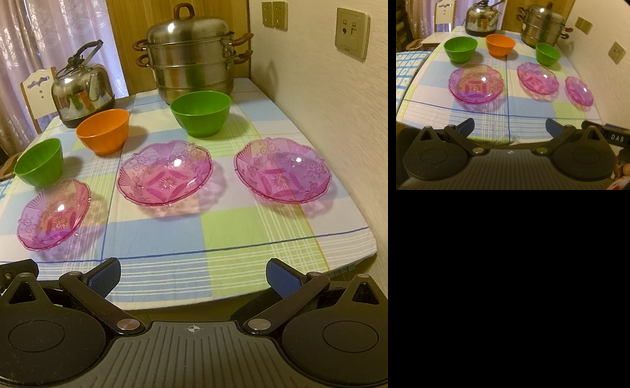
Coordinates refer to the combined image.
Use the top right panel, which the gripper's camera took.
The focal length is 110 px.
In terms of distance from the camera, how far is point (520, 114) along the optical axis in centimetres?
34.0

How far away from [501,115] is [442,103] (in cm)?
19.0

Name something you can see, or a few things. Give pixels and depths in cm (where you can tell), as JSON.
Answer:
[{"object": "stacked steel steamer pot", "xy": [542, 24], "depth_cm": 53.1}, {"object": "chair", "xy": [444, 18], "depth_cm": 113.5}, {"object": "steel kettle", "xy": [482, 19], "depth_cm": 53.0}, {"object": "orange bowl", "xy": [500, 45]}]

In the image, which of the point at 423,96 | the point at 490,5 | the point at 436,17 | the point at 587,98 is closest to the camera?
the point at 423,96

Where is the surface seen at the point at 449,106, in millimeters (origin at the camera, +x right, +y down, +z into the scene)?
(-185, 41, 297)

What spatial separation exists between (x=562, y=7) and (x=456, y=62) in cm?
87.2

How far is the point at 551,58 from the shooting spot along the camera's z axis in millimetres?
488

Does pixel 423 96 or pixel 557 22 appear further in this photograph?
pixel 557 22

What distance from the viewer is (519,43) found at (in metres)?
0.660

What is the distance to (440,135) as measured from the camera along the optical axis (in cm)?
7.7

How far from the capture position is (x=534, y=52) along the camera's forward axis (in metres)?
0.628

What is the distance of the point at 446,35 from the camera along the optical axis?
1237 mm

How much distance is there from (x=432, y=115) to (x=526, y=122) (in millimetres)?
290

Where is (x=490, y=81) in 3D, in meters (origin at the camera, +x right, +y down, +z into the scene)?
(-0.070, -0.038, 0.385)

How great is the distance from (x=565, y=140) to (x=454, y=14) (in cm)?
182.1

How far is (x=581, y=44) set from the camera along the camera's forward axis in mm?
562

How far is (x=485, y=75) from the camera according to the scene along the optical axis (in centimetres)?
39.6

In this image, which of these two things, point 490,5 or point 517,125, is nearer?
point 517,125
